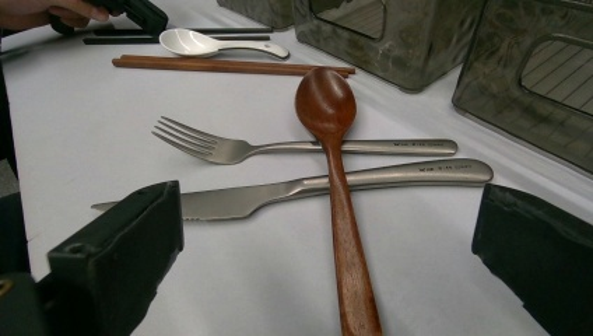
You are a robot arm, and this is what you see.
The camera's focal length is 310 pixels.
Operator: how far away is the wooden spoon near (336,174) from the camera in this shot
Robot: 170 millimeters
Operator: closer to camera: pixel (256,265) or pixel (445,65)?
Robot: pixel (256,265)
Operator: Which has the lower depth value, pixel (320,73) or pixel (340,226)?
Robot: pixel (340,226)
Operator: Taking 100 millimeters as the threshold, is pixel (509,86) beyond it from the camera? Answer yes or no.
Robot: yes
